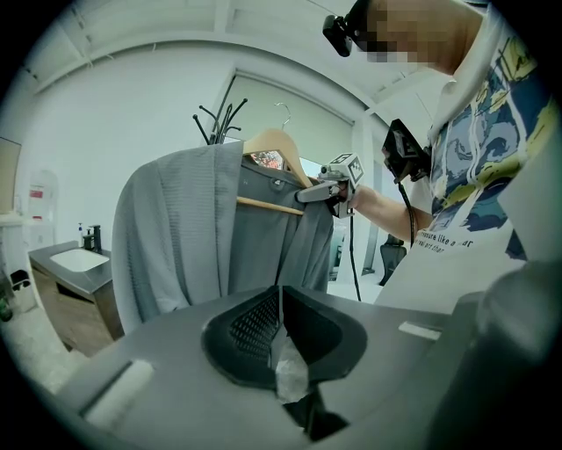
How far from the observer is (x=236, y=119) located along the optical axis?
95.1cm

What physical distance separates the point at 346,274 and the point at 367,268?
90.9 cm

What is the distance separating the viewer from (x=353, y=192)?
0.944 feet

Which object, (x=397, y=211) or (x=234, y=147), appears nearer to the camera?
(x=234, y=147)

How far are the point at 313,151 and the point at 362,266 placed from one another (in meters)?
1.42

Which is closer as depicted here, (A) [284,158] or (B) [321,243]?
(A) [284,158]

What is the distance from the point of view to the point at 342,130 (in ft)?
4.56

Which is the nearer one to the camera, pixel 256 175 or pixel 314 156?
pixel 256 175

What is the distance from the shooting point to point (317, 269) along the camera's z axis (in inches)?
13.17

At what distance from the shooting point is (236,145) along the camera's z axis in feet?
0.63

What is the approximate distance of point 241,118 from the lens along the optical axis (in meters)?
0.97

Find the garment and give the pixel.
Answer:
[176, 228]

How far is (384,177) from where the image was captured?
1935 millimetres

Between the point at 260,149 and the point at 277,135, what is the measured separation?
0.04 m

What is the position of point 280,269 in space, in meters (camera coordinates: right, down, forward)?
(-0.002, 0.100, 0.279)

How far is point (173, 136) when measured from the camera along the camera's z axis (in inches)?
26.89

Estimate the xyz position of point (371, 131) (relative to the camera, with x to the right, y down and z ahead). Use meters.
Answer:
(1.220, -1.257, 1.387)
